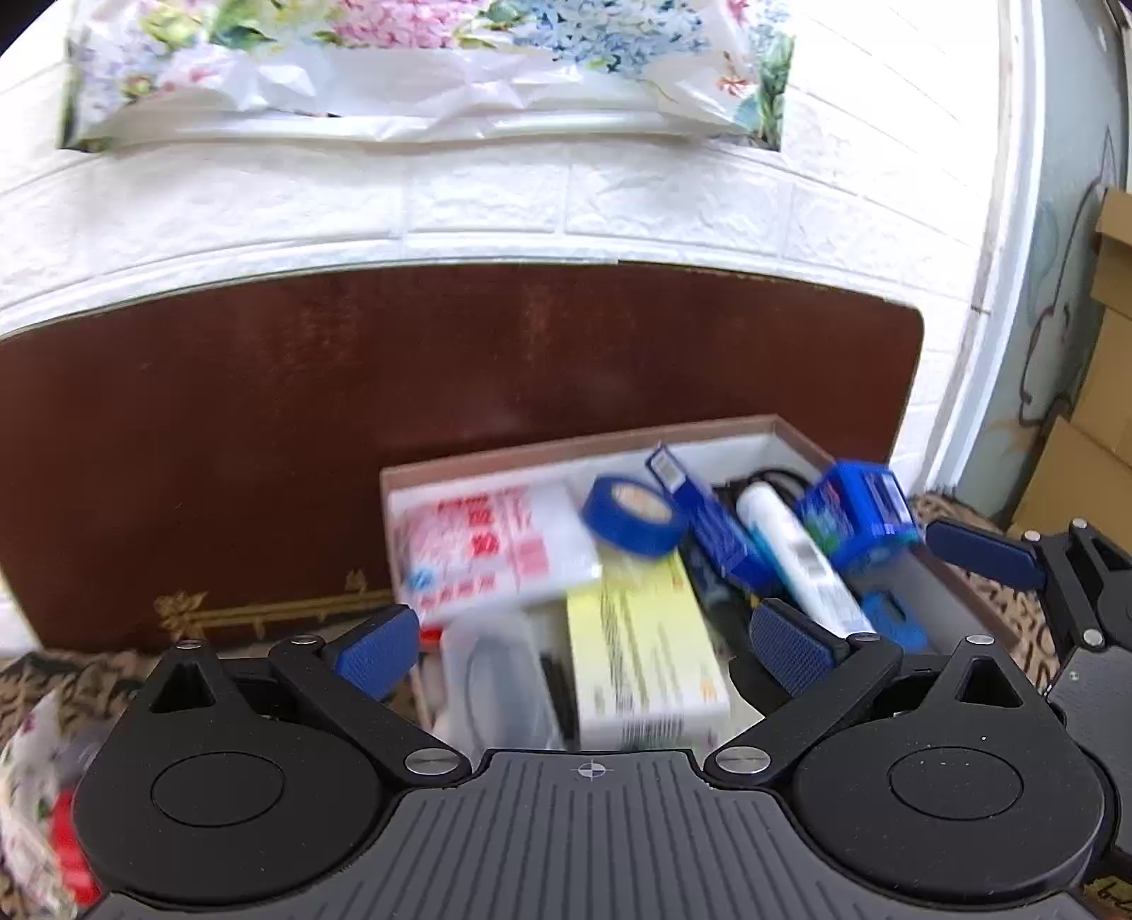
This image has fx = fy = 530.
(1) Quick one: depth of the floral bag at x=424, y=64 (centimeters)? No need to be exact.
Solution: The camera is 20 centimeters from the floral bag at x=424, y=64.
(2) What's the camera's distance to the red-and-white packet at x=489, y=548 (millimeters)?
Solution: I'd estimate 266 millimeters.
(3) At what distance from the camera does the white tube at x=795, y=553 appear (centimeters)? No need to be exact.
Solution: 27 centimeters.
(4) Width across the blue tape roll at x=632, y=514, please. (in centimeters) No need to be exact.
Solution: It measures about 6 centimeters.
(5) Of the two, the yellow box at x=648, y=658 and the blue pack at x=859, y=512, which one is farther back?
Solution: That would be the blue pack.
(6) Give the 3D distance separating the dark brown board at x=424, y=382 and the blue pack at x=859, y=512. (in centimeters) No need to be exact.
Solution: Approximately 26 centimeters.
